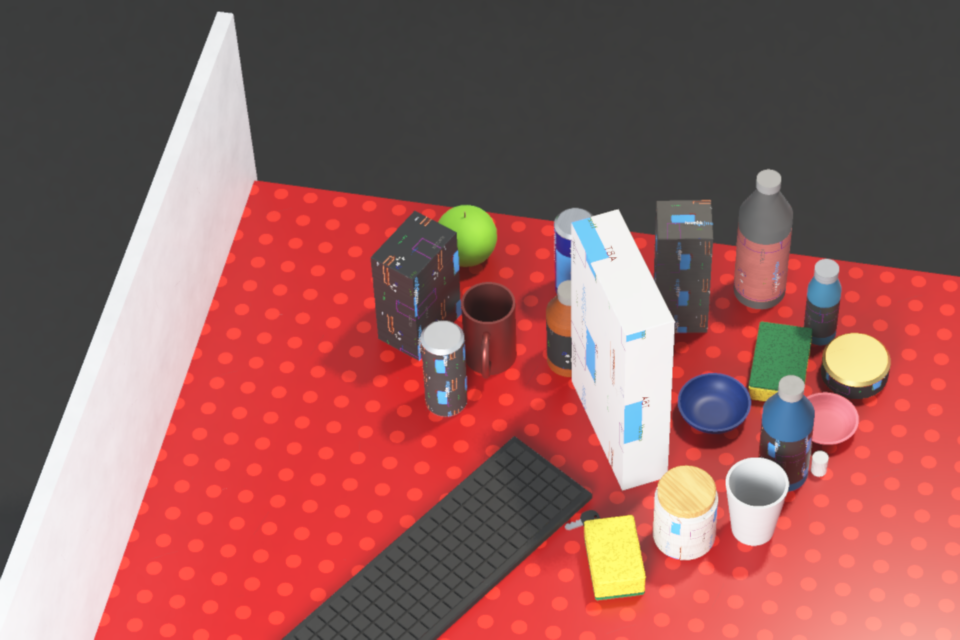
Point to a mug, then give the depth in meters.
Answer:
(489, 328), 3.206 meters

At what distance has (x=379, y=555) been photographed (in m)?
3.097

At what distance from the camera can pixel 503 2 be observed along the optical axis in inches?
183.71

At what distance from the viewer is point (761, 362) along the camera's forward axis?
324.0 cm

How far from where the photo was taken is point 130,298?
9.852 ft

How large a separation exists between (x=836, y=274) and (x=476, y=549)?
1.852ft

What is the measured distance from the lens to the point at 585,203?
435.8 centimetres

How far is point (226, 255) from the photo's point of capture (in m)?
3.411

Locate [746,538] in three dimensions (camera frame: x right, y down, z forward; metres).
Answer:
(0.319, 0.261, 3.095)

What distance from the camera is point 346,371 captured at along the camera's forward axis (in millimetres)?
3290

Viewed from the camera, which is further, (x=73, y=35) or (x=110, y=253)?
(x=73, y=35)

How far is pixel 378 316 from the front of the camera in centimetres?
328.2

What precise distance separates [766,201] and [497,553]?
0.552 metres

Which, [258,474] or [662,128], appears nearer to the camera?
[258,474]

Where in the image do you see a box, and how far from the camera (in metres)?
(621,348), 2.962 metres

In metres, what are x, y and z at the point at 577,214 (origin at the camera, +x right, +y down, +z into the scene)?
(0.123, -0.133, 3.267)

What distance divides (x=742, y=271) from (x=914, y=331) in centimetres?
23.4

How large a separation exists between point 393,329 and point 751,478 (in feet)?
1.658

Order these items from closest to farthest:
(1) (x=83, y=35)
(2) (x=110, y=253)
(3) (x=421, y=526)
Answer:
(3) (x=421, y=526) → (2) (x=110, y=253) → (1) (x=83, y=35)
